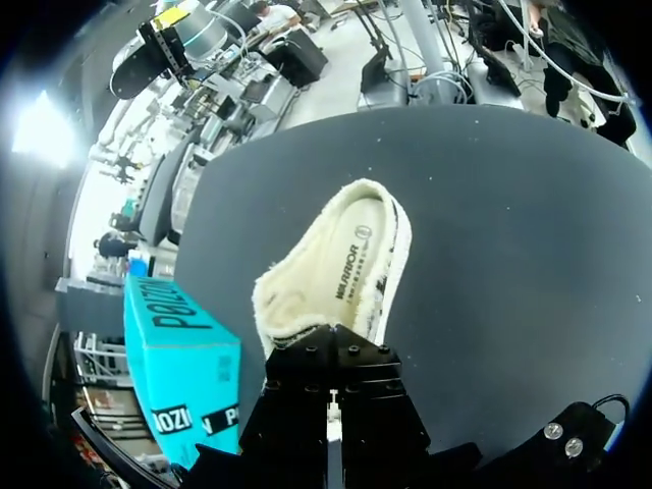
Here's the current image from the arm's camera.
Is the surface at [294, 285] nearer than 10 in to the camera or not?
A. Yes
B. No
A
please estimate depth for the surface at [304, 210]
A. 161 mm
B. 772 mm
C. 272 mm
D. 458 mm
C
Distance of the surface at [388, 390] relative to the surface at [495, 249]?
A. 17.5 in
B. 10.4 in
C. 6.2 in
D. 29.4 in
C
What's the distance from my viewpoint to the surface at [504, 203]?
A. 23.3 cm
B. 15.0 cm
B
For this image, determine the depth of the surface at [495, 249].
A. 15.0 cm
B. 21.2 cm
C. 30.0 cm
A
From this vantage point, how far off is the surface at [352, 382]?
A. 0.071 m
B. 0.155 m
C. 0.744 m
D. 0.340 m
A
